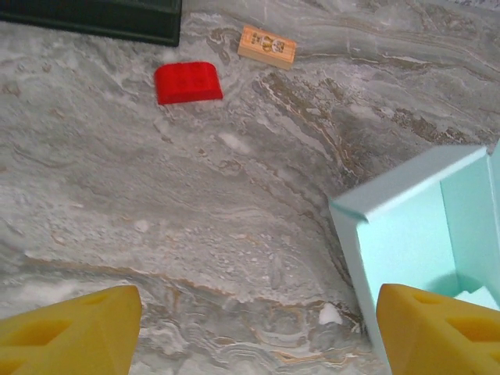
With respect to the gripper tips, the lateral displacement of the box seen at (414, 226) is 12.7 cm right.
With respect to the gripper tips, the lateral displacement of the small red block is 6.6 cm left.
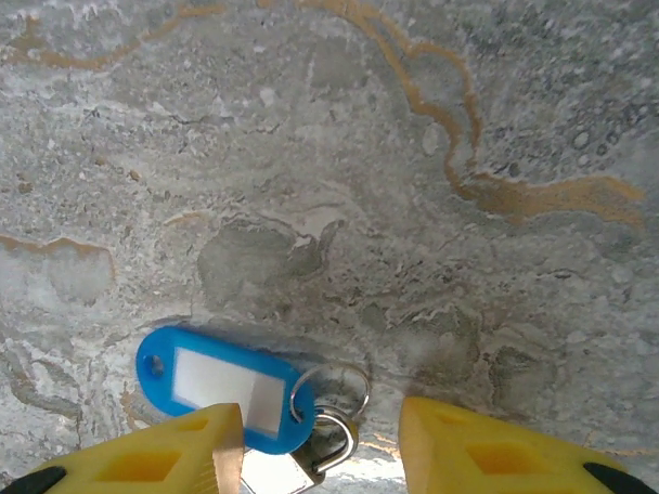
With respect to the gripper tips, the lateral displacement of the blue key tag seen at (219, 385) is 2.4 cm left.
